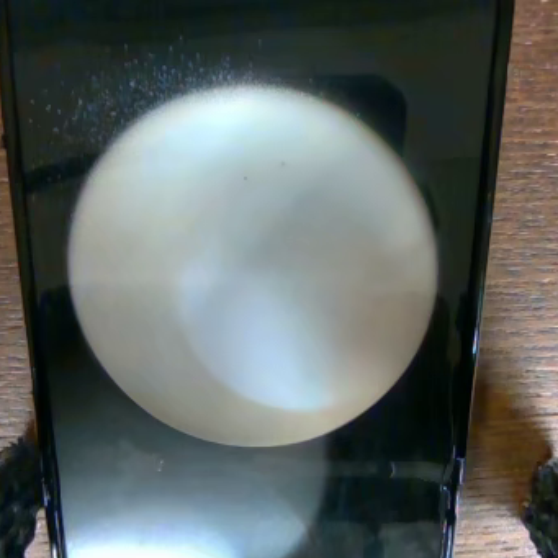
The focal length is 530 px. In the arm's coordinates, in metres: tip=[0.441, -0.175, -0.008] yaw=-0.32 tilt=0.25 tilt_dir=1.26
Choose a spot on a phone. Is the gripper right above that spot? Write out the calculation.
Phone: pixel (182, 509)
Where the gripper would land: (291, 480)
Offset right in the image ≈ -0.020 m
Offset up in the image ≈ -0.006 m
Image right, in the arm's axes = (cos(yaw), sin(yaw)) = (cos(-0.32), sin(-0.32)) = (0.949, -0.315)
Image up, in the arm's axes = (-sin(yaw), cos(yaw)) = (0.315, 0.949)
Move = offset right × image right + offset up × image up = -0.020 × (0.949, -0.315) + (-0.006) × (0.315, 0.949) = (-0.021, 0.001) m
Goal = tip + move = (0.441, -0.175) + (-0.021, 0.001) = (0.420, -0.174) m
Length of the move = √((-0.021)² + 0.001²) = 0.021 m
Lined up (within 0.02 m)? 0.021 ≥ 0.02, so no
